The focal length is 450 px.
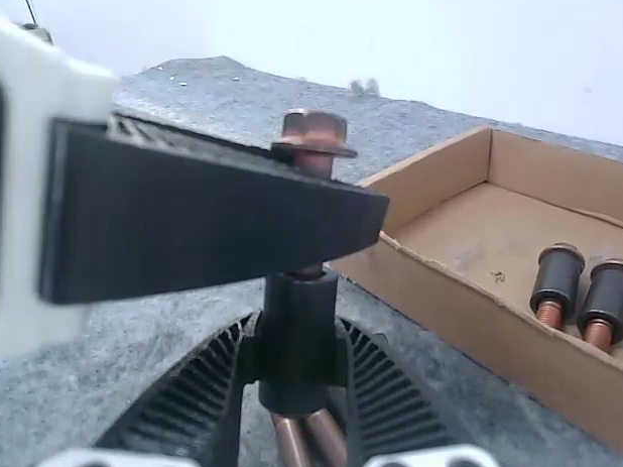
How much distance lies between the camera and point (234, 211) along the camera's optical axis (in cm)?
6.7

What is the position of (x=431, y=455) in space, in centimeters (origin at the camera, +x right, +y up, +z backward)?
(1.9, -3.6, -7.3)

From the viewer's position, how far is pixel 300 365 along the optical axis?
10.9cm

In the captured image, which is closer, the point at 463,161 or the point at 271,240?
the point at 271,240

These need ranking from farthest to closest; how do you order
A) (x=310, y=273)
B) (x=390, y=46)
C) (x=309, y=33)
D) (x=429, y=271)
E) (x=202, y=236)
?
(x=309, y=33), (x=390, y=46), (x=429, y=271), (x=310, y=273), (x=202, y=236)

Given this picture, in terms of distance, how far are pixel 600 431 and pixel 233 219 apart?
156 millimetres

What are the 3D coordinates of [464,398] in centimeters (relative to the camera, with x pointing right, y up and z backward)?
(5.8, -6.2, -17.1)

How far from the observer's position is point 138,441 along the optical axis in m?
0.07

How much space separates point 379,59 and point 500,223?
0.902ft

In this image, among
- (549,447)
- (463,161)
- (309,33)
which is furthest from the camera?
(309,33)

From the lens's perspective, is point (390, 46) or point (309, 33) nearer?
point (390, 46)

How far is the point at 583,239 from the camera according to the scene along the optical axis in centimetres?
25.1

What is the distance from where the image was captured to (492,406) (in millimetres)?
167

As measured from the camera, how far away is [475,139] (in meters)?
0.28

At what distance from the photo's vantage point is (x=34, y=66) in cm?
4.8

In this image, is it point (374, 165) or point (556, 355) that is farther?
point (374, 165)

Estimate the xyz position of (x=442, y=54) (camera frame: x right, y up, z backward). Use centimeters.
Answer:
(12.4, 17.0, -42.8)

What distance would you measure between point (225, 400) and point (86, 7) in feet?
3.08

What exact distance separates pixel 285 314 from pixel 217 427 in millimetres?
31

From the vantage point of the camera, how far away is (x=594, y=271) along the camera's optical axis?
0.21m

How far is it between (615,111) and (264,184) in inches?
15.23

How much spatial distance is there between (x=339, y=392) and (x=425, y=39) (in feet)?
1.23

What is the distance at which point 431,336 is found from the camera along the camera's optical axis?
0.20 m
